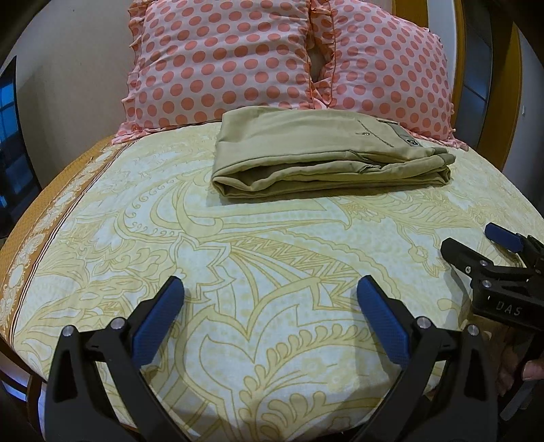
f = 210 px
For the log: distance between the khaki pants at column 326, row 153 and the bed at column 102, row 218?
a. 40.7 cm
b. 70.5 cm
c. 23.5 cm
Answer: c
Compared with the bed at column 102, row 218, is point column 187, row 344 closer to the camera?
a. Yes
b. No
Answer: a
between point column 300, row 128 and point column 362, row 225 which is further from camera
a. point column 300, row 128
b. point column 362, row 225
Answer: a
